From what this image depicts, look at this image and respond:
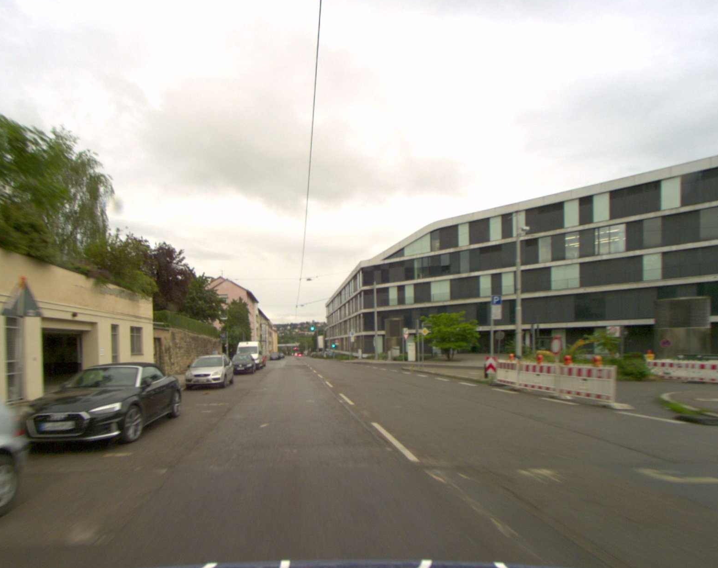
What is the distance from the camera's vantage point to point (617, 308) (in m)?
48.4

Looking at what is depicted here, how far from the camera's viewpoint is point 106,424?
5.92m

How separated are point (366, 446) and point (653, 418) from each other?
9414 millimetres

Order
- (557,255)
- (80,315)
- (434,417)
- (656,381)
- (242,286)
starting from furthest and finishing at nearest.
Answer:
1. (242,286)
2. (557,255)
3. (656,381)
4. (80,315)
5. (434,417)

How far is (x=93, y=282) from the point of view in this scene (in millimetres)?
14737

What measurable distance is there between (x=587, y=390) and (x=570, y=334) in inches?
1700

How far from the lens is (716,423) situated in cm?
1102

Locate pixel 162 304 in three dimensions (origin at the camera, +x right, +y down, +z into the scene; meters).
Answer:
(-13.63, 1.31, 27.04)

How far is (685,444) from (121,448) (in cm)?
1077

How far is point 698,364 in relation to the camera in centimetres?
3108

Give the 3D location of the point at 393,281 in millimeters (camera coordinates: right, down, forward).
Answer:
(4662, -119, 66562)

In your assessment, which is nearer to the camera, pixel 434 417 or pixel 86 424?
pixel 86 424

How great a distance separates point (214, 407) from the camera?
11.6 m

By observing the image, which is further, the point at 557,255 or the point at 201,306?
the point at 557,255

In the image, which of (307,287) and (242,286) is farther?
(242,286)

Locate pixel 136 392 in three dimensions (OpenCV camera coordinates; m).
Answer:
(-4.28, 2.05, 7.23)

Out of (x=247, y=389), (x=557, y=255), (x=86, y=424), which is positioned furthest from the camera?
(x=557, y=255)

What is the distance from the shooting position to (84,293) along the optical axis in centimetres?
1392

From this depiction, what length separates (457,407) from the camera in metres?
14.4

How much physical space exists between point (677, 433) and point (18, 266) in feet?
56.5

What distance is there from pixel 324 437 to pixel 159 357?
1828 cm

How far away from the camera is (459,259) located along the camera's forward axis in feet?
201

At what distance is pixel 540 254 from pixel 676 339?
19.0 meters
